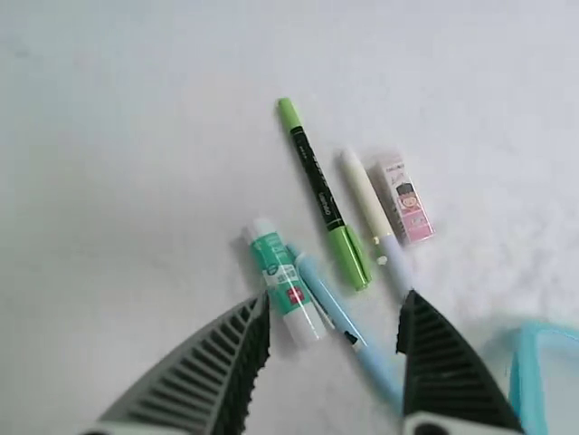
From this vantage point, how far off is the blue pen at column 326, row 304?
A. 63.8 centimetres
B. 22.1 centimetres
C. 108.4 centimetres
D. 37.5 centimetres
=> B
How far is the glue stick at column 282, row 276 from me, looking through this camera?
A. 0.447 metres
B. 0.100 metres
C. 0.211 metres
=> C
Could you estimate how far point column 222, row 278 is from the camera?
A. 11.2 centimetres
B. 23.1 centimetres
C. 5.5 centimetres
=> B
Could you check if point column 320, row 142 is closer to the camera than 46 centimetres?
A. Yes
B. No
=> A
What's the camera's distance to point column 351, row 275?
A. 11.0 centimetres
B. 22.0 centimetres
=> B
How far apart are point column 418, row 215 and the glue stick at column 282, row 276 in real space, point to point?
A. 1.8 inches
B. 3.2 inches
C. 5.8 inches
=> B
